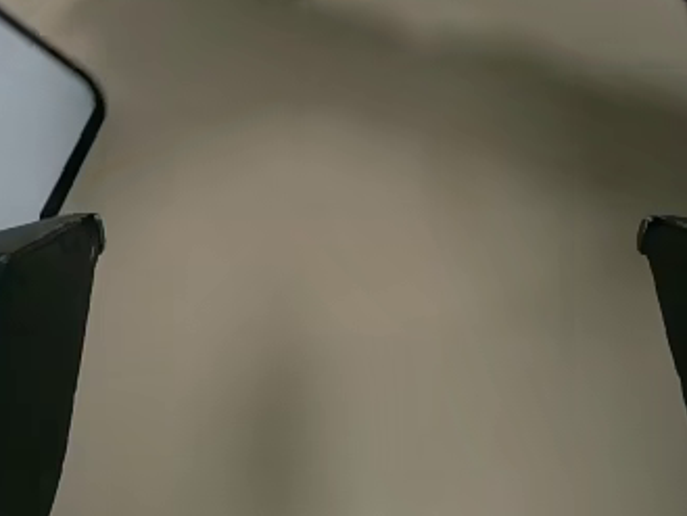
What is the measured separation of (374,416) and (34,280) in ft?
0.528

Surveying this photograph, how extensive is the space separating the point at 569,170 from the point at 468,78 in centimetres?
5.6

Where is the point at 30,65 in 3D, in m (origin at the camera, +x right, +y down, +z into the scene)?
(-0.096, -0.059, 0.243)

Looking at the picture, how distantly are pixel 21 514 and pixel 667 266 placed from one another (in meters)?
0.076

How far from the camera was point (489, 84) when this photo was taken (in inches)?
12.63

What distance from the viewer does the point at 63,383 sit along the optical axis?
3.56 inches

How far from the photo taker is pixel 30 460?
79 millimetres

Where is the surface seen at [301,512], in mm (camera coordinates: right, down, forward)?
(-11, 63, 213)

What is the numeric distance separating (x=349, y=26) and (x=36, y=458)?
0.282 metres

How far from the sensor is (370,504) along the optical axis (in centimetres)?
21.7

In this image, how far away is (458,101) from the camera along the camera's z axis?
0.314 metres

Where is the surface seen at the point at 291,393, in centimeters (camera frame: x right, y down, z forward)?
(-1.5, 3.7, 23.3)

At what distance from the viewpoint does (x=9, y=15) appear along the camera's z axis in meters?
0.245

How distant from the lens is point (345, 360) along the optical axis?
240 mm

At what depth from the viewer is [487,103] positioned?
0.314 m

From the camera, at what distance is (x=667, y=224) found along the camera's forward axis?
102mm
